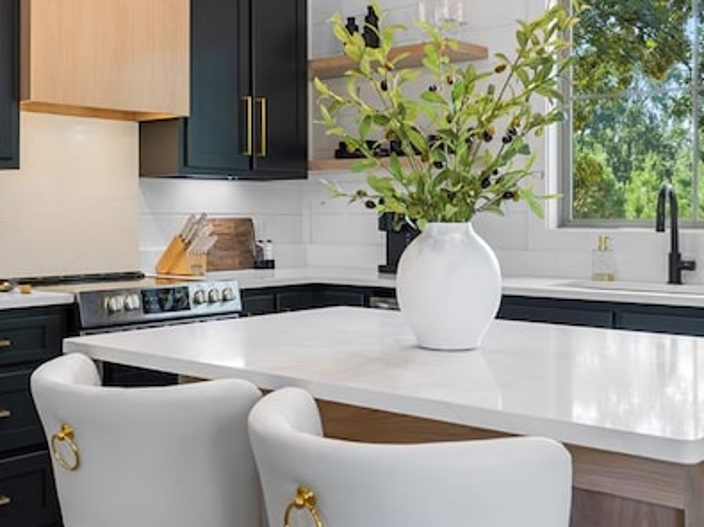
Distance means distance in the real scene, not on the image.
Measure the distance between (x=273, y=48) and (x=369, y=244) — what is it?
112cm

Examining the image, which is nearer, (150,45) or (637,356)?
(637,356)

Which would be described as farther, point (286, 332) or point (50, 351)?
point (50, 351)

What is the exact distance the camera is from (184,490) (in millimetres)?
1558

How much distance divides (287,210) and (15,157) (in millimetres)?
1870

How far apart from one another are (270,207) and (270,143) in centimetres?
55

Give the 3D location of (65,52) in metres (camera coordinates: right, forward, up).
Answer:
(-1.09, 3.54, 0.80)

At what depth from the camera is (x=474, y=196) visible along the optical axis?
1.99m

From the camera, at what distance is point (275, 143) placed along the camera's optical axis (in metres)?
4.56

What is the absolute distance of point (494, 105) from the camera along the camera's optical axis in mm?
1875

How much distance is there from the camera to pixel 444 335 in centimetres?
197

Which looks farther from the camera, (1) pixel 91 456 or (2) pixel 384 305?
(2) pixel 384 305

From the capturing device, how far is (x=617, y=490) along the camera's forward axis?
1.47m

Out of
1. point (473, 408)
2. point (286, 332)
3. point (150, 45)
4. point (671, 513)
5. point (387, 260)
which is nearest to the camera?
point (473, 408)

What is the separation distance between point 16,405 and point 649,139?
275 centimetres

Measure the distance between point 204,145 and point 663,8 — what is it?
2.06 metres

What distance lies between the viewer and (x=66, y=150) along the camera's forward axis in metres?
3.95

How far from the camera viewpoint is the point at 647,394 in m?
1.50

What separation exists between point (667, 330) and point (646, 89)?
1.28 meters

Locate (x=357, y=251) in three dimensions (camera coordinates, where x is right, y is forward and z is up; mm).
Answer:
(27, 4973, 62)

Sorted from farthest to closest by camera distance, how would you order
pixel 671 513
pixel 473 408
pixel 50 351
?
pixel 50 351, pixel 671 513, pixel 473 408

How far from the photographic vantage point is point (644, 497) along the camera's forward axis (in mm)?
1444

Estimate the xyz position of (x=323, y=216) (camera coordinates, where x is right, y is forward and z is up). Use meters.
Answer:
(-0.16, 5.12, 0.26)
